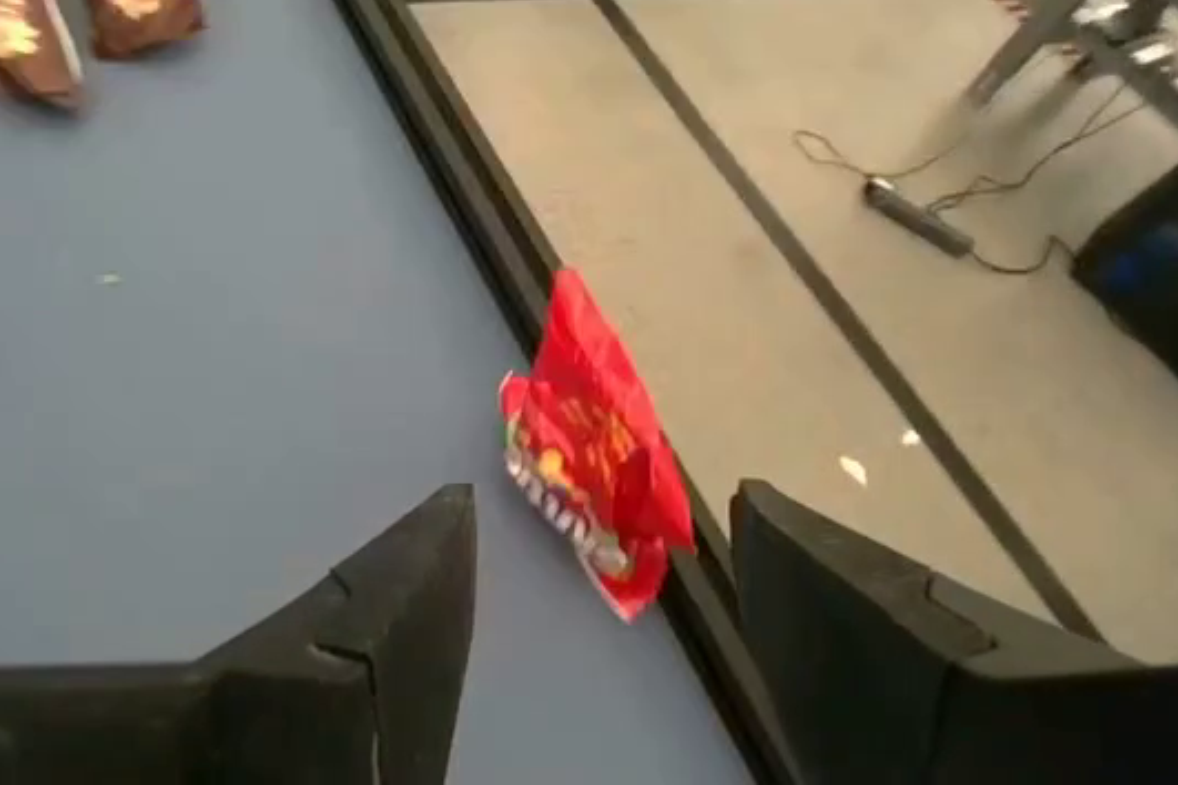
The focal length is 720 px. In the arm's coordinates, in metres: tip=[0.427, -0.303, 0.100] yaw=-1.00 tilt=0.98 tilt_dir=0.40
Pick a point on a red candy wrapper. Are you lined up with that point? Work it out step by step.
Red candy wrapper: at (591, 466)
Where the gripper would land if lowered straight down: (487, 663)
Error right in the image ≈ 0.017 m
Error up in the image ≈ 0.040 m
Image right, in the arm's axes = (cos(yaw), sin(yaw)) = (cos(-1.00), sin(-1.00)) = (0.540, -0.841)
Image up, in the arm's axes = (-sin(yaw), cos(yaw)) = (0.841, 0.540)
Move = error right × image right + error up × image up = 0.017 × (0.540, -0.841) + 0.040 × (0.841, 0.540) = (0.043, 0.007) m
Target = tip + move = (0.427, -0.303) + (0.043, 0.007) = (0.470, -0.296) m
Distance to move = √(0.043² + 0.007²) = 0.044 m
Lined up (within 0.02 m)? 0.044 ≥ 0.02, so no
